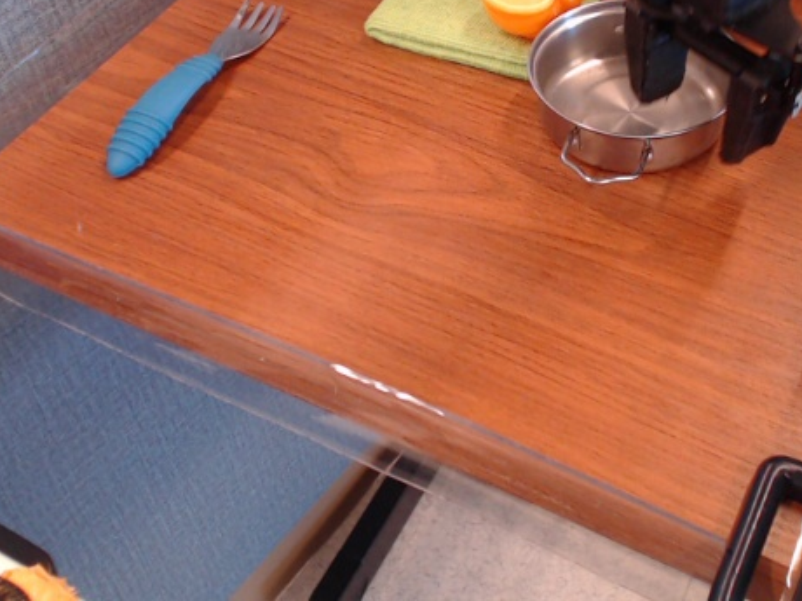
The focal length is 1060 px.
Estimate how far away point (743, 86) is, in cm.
41.6
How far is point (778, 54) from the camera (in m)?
0.416
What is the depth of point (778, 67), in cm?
41.0
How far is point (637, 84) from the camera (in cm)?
48.0
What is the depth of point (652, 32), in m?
0.460
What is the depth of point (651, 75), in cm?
47.7
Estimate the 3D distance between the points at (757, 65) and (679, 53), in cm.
6.9
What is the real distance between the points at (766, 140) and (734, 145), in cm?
2.1
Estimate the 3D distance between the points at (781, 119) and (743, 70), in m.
0.035
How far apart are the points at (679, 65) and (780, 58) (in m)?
0.077
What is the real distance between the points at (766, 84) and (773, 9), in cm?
3.2
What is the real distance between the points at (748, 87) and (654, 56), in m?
0.066
